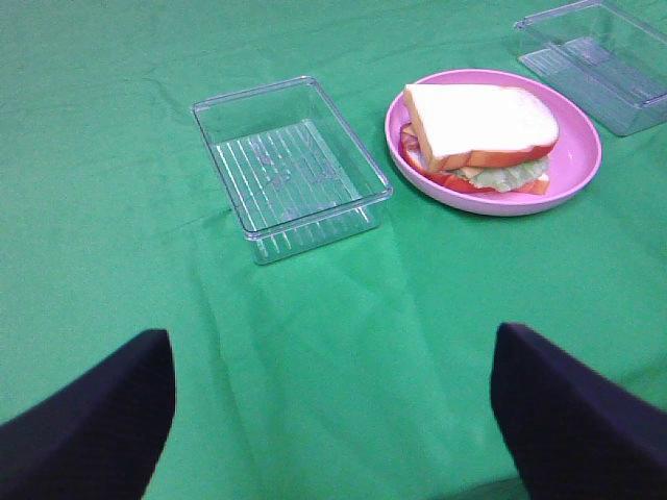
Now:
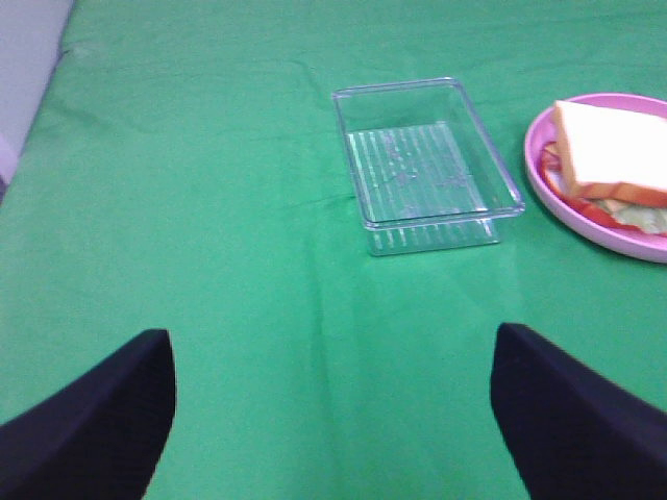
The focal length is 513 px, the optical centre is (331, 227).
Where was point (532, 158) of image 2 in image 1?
[393, 142]
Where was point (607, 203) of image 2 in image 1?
[463, 171]
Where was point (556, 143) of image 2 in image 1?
[411, 124]
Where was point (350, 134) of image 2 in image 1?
[217, 146]
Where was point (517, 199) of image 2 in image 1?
[385, 183]
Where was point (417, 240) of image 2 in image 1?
[301, 240]
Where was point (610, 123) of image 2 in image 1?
[454, 98]
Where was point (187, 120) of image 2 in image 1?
[33, 160]
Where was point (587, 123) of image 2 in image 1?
[434, 101]
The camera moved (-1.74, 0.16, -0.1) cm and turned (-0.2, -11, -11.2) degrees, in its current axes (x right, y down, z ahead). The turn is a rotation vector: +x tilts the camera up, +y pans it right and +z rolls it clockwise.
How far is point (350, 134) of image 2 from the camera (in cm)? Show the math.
Match in image 1: (217, 146)
Lens distortion: small
Corrected for the turn = (217, 146) rotated by (0.2, 11, 11.2) degrees = (334, 135)
Disparity in x = 334 - 350 = -16 px
Pixels from centre = 334 - 331 = 3 px
Depth = (focal length · move right - pixels from centre · move ahead) / disparity = (513 · (-1.74) - 3 · (-0.1)) / (-16) = (-892.62 - (-0.3)) / (-16) = -892.32 / (-16) = 55.8 cm
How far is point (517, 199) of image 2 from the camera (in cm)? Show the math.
Match in image 1: (385, 183)
Lens distortion: small
Corrected for the turn = (385, 183) rotated by (0.2, 11, 11.2) degrees = (496, 201)
Disparity in x = 496 - 517 = -21 px
Pixels from centre = 496 - 331 = 165 px
Depth = (focal length · move right - pixels from centre · move ahead) / disparity = (513 · (-1.74) - 165 · (-0.1)) / (-21) = (-892.62 - (-16.5)) / (-21) = -876.12 / (-21) = 41.7 cm
